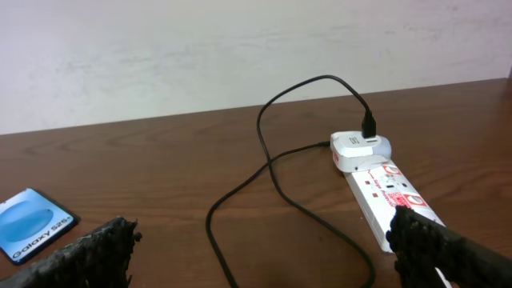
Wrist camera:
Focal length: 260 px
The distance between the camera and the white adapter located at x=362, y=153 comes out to 319 mm.
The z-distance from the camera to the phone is 349 mm.
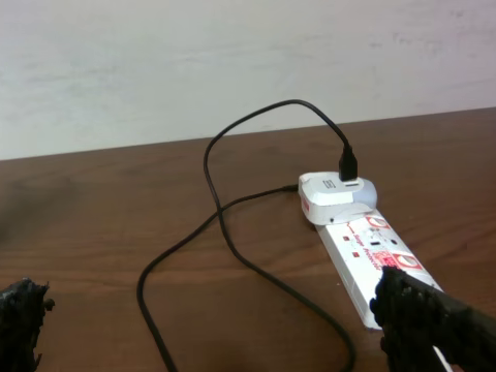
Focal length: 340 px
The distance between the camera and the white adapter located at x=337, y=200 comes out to 319 mm.
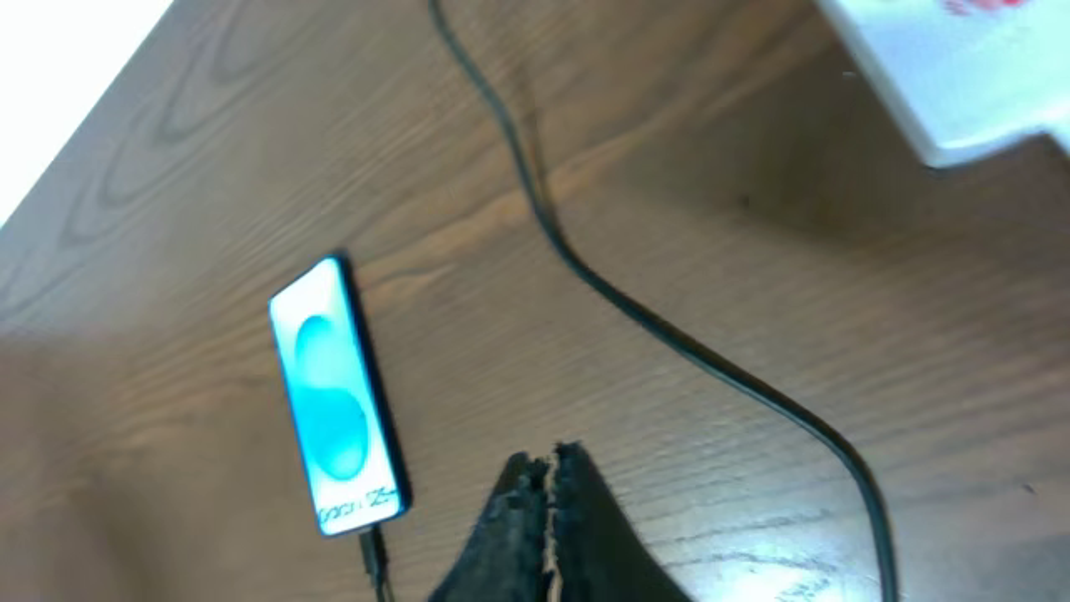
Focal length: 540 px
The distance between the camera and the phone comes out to 310 mm.
